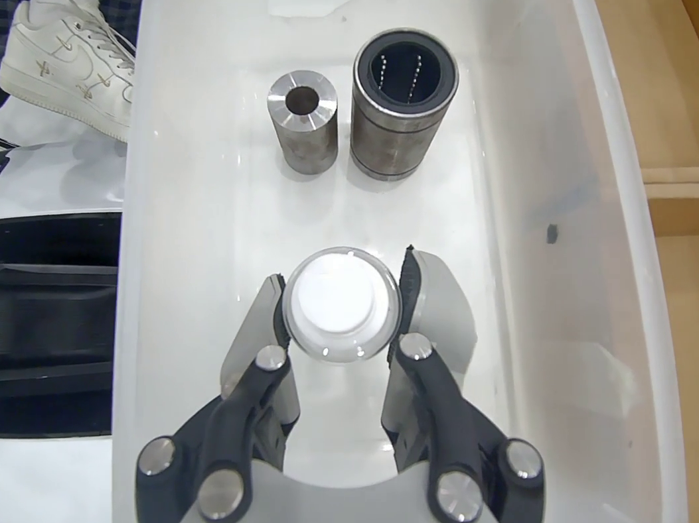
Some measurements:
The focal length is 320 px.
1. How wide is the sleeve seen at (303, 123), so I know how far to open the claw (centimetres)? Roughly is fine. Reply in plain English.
The sleeve seen at (303, 123) measures 3 cm across.
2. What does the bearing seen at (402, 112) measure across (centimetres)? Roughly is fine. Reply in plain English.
The bearing seen at (402, 112) measures 5 cm across.
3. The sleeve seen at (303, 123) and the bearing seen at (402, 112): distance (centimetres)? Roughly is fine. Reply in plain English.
Between the sleeve seen at (303, 123) and the bearing seen at (402, 112), the distance is 5 cm.
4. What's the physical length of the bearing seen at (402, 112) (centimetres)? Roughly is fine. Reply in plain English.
The actual length of the bearing seen at (402, 112) is close to 8 cm.
